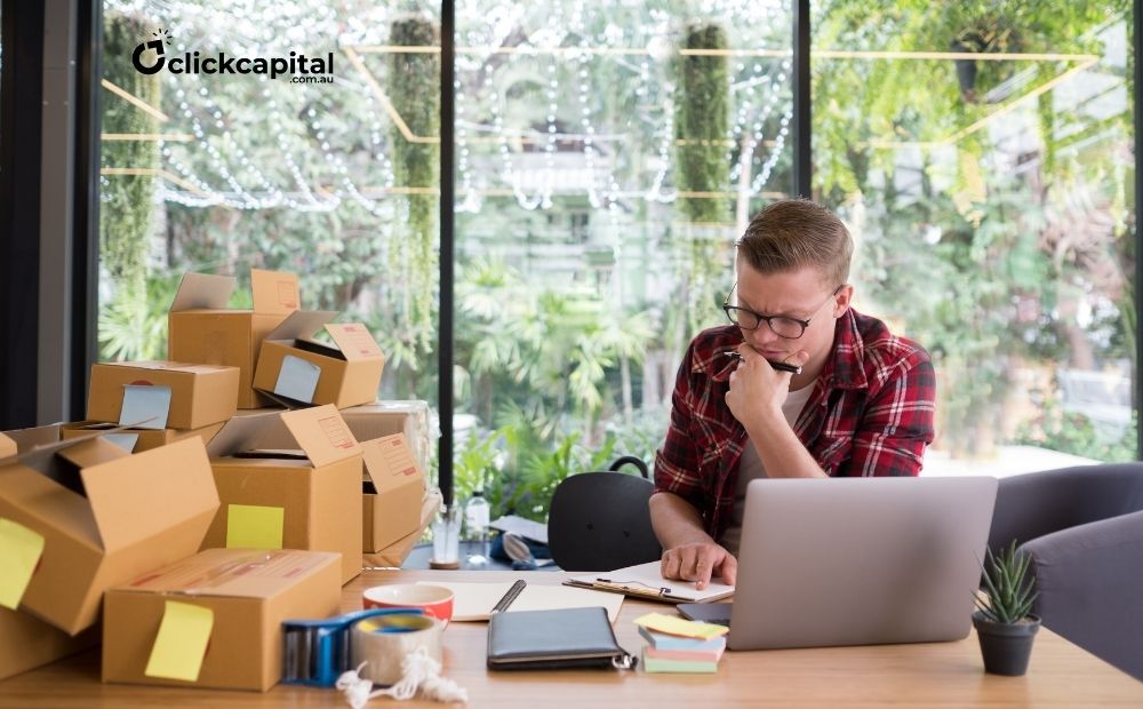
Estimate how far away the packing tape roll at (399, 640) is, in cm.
118.0
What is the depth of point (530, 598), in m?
1.560
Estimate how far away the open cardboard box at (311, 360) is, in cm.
234.4
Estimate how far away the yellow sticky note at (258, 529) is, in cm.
157.7
